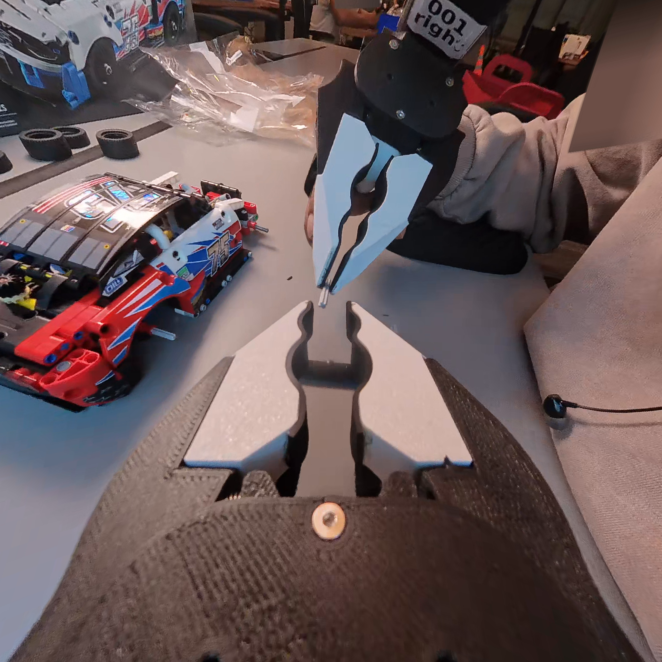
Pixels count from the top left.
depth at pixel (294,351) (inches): 3.9
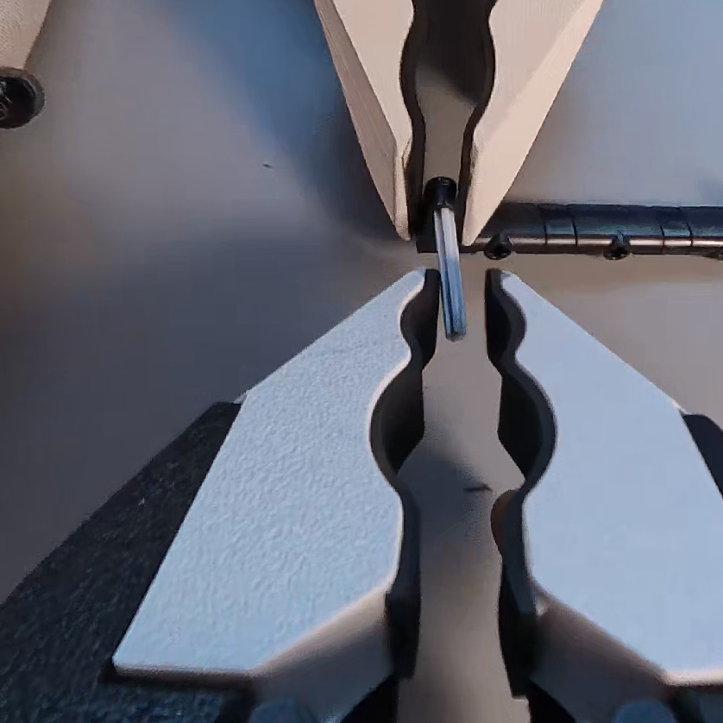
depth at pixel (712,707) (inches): 2.3
